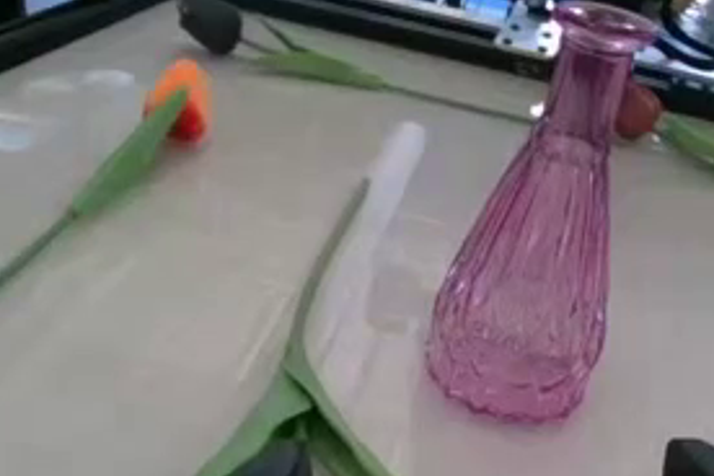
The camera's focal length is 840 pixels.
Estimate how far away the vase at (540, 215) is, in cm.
29.9
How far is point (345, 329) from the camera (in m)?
0.36
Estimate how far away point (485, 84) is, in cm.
66.9
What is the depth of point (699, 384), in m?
0.38
